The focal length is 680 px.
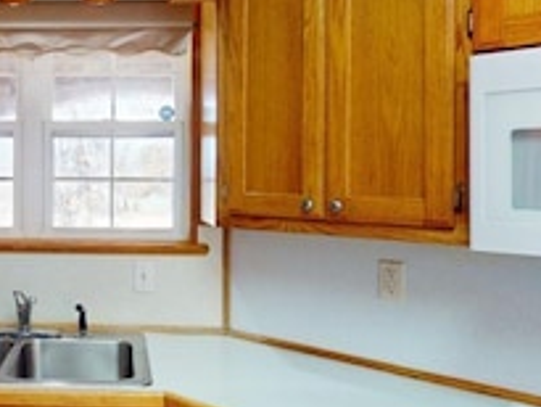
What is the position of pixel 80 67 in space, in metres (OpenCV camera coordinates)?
(-0.70, -0.50, 2.40)

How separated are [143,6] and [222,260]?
907 millimetres

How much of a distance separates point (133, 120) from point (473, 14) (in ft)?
4.07

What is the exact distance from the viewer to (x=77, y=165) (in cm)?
242

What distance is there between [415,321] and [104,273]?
0.99m

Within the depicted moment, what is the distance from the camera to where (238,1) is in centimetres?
198

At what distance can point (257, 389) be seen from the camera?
1864mm

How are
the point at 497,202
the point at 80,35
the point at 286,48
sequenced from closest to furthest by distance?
the point at 497,202 < the point at 286,48 < the point at 80,35

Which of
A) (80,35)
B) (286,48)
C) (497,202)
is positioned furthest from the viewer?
(80,35)

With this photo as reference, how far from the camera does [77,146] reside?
242cm

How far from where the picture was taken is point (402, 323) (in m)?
2.11

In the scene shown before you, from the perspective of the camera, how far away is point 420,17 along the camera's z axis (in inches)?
66.1

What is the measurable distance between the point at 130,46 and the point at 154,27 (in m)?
0.10

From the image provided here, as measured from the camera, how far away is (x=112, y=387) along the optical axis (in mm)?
1761

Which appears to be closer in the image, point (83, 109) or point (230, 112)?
point (230, 112)

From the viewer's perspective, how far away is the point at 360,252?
216 centimetres

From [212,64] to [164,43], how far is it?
0.32 metres

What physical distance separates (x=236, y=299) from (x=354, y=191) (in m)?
0.77

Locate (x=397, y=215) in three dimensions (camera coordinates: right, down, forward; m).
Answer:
(0.26, 0.02, 1.72)

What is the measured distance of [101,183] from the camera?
8.00 ft

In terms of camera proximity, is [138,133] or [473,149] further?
[138,133]

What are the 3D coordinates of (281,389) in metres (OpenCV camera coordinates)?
(0.00, 0.48, 1.88)

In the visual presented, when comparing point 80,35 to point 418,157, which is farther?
point 80,35
